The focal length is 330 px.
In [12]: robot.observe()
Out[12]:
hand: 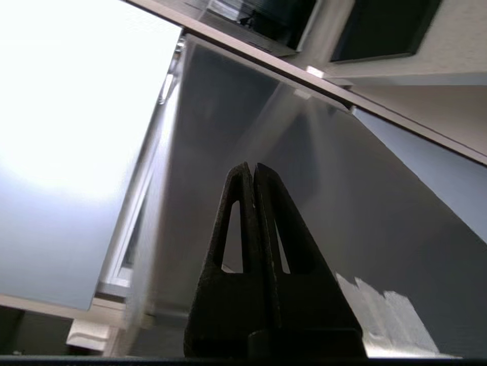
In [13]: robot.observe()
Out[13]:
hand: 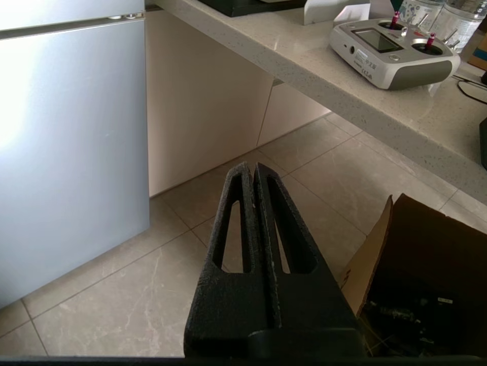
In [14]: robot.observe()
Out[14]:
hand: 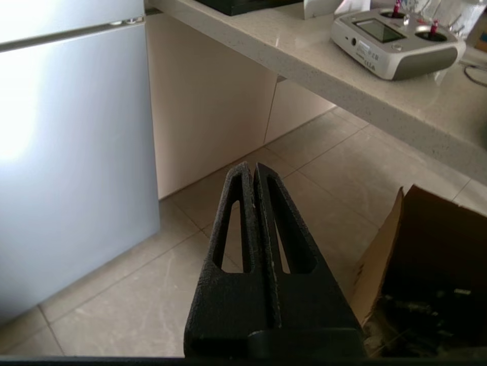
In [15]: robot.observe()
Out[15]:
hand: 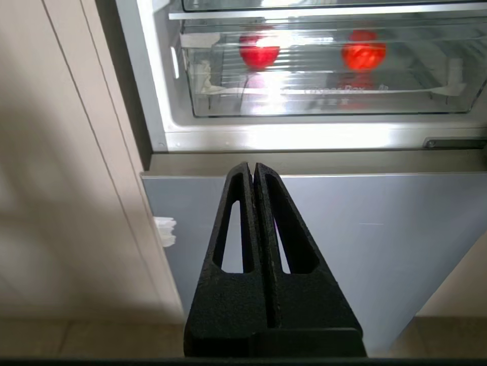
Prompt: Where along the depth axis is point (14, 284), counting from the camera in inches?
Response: 36.7in.

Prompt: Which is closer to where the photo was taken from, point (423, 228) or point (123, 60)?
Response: Point (123, 60).

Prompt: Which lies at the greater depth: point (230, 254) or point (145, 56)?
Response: Point (230, 254).

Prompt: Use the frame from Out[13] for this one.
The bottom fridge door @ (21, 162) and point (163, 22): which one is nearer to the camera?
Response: The bottom fridge door @ (21, 162).

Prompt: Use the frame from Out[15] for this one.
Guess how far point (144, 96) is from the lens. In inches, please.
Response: 19.9in.

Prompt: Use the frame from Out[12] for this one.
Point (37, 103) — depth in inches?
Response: 23.1in.

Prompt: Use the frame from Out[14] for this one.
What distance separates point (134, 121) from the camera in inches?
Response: 33.1in.

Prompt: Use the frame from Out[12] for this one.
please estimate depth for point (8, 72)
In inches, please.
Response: 22.2in.

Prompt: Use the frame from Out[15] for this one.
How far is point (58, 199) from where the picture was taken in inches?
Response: 26.8in.

